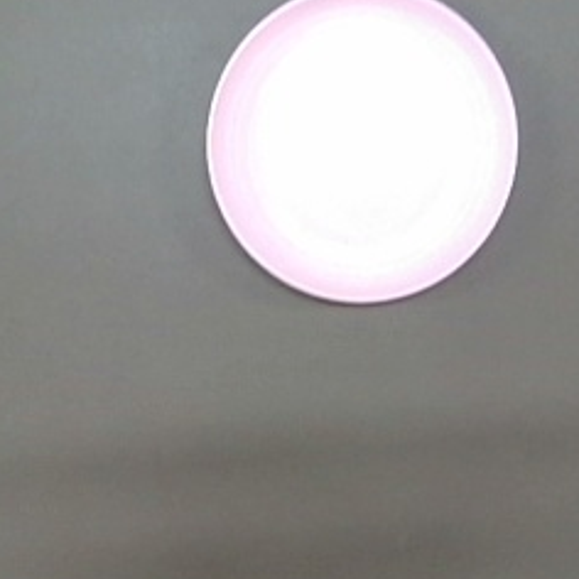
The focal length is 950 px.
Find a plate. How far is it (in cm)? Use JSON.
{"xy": [364, 128], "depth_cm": 61.5}
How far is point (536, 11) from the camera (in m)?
0.613
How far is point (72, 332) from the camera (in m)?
0.642
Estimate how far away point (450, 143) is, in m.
0.615
